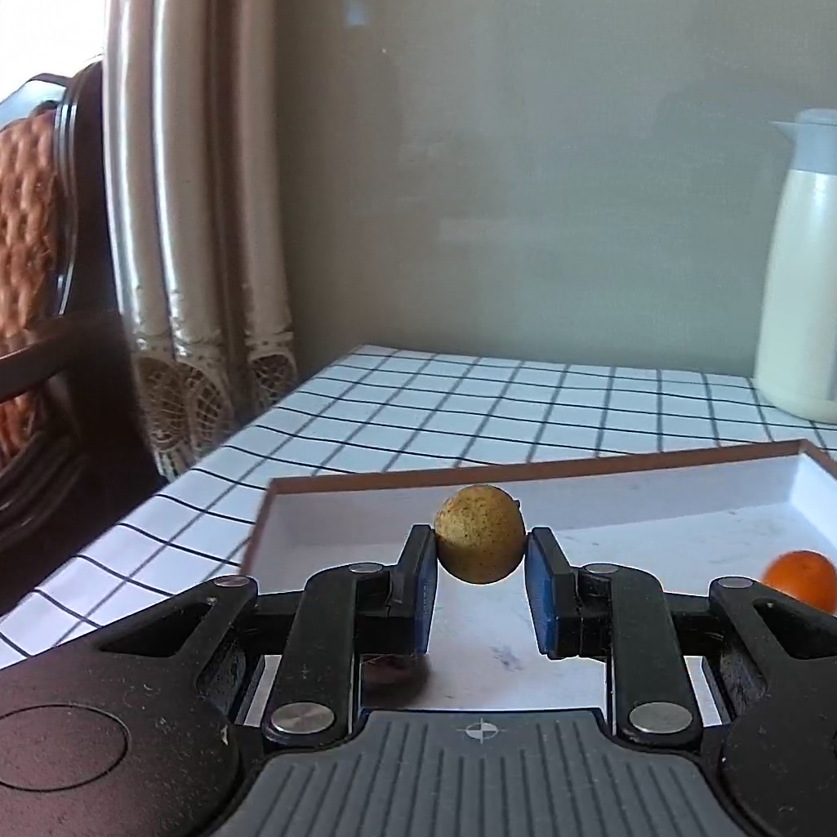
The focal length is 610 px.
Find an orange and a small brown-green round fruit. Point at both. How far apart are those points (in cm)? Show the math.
Orange: pixel (807, 577), depth ≈ 25.1 cm
Small brown-green round fruit: pixel (480, 525), depth ≈ 14.3 cm
Difference across the image ≈ 16.3 cm
Depth difference = 25.1 − 14.3 = 10.8 cm
Straight-line distance = √(difference across the image² + depth difference²) = √(16.3² + 10.8²) = 19.6 cm
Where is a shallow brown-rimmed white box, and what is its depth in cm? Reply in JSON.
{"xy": [688, 518], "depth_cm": 36.3}
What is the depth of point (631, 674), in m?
0.07
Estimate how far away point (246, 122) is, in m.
0.58
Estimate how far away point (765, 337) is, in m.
0.52
